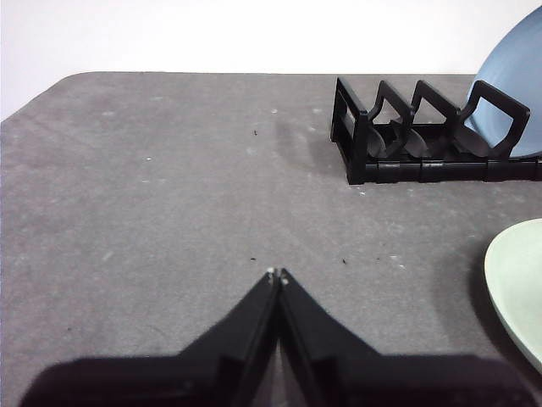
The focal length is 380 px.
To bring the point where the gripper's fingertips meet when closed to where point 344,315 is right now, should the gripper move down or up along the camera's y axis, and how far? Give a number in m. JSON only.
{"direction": "down", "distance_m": 0.048}

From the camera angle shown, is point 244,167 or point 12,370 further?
point 244,167

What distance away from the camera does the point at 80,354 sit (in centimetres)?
23.0

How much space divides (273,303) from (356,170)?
30.6cm

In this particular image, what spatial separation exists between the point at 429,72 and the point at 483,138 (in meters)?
0.369

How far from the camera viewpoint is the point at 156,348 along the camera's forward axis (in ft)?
0.771

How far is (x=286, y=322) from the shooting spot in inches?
3.92

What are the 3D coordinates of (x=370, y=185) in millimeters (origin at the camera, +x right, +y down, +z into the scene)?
(97, -20, 401)

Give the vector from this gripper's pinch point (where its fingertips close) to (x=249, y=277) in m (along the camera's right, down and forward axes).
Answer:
(-0.021, 0.028, 0.153)

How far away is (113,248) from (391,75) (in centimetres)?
61.7

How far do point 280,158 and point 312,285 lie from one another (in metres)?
0.200

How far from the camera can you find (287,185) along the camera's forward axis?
39.6cm

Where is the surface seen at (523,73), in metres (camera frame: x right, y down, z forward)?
(0.293, -0.155, 0.458)

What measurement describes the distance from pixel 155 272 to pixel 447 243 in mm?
237

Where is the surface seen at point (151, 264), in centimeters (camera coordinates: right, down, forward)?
(-9.7, 4.6, 29.5)

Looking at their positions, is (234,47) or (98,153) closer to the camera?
(98,153)

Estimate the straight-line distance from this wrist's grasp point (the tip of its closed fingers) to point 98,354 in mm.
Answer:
158

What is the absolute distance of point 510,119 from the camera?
0.457 meters

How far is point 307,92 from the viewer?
639 millimetres

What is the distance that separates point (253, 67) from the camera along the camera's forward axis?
0.735 m

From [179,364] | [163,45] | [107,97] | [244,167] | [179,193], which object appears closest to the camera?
[179,364]

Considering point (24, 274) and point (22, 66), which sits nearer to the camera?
point (24, 274)

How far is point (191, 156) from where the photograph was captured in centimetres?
44.4

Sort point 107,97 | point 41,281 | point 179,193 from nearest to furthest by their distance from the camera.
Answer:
point 41,281 < point 179,193 < point 107,97

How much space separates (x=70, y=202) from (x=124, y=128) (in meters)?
0.173

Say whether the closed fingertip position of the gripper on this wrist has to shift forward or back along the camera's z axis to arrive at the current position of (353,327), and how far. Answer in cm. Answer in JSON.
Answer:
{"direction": "forward", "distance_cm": 11.8}

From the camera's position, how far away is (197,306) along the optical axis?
0.262 metres
